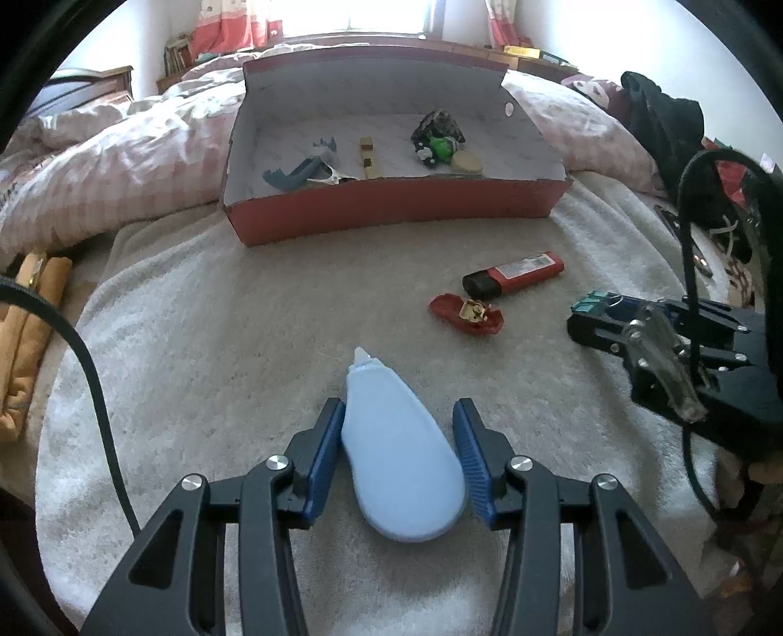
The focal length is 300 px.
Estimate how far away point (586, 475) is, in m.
0.11
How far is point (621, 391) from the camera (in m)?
0.13
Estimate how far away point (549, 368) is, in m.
0.14
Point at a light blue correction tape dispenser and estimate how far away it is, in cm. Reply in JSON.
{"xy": [397, 465], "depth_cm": 9.7}
